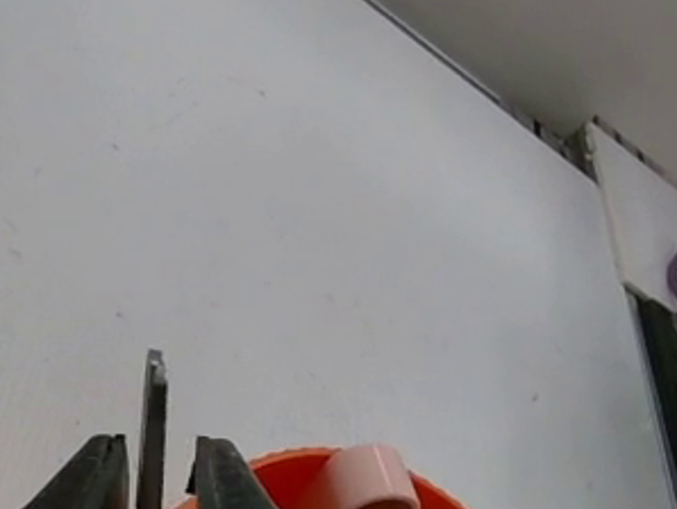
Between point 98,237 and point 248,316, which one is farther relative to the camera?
point 248,316

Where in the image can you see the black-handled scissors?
[151,446]

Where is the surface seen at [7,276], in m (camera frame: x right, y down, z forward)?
(-0.114, 0.007, 0.295)

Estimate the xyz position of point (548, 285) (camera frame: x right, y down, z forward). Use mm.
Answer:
(128, 21, 582)

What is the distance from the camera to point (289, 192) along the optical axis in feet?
1.456

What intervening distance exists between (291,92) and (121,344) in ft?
0.757

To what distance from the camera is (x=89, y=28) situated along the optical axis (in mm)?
412

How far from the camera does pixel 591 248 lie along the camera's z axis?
2.170ft

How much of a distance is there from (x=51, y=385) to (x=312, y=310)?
0.147m

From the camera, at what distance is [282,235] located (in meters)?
0.420

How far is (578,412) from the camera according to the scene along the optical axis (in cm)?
51.5

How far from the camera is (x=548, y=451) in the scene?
1.546ft

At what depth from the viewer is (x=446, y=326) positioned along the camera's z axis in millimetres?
471

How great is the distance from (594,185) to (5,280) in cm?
54.3

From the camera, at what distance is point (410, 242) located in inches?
19.56

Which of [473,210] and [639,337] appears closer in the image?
[473,210]

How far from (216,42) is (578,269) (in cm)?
29.4

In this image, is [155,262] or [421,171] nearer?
[155,262]
